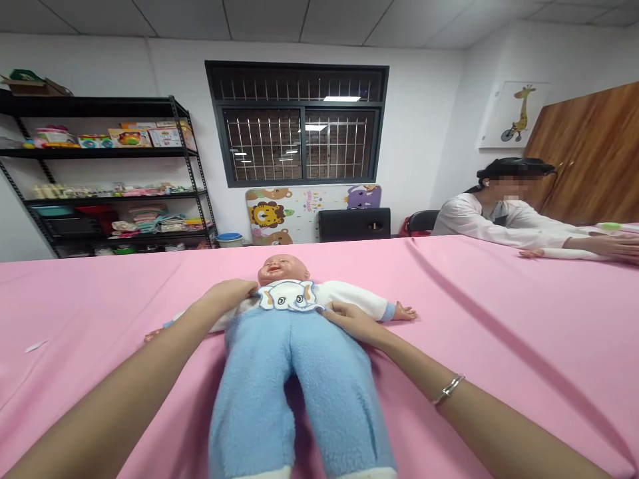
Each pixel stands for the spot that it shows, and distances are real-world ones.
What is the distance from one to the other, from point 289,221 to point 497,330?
2157 millimetres

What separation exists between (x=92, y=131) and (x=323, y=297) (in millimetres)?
2672

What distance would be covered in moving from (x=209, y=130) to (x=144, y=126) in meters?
0.529

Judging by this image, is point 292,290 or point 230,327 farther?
point 292,290

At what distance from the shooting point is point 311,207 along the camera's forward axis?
2.413 meters

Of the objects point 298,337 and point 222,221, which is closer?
point 298,337

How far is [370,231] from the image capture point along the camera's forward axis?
269.9 centimetres

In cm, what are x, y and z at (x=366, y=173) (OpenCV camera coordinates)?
(52.7, -101.1, 250.9)

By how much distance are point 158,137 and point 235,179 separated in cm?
75.3

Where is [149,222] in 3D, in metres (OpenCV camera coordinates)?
(-1.818, -0.240, 2.071)

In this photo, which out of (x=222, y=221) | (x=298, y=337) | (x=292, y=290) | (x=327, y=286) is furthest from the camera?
(x=222, y=221)

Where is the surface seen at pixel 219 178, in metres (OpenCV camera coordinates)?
(-1.025, -0.836, 2.063)

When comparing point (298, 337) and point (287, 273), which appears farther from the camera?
point (287, 273)

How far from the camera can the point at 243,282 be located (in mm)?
390

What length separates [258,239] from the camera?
2.340 m

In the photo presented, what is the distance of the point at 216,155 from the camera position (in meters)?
1.988

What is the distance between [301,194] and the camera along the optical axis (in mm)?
2280

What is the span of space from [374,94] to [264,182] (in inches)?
62.17

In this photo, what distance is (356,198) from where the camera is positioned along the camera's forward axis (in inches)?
100.37

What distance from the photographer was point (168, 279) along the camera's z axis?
0.577 metres

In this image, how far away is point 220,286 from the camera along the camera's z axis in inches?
14.27

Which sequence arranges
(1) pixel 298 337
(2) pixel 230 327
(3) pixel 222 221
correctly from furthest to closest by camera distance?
(3) pixel 222 221
(2) pixel 230 327
(1) pixel 298 337

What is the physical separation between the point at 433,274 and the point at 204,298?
1.877ft
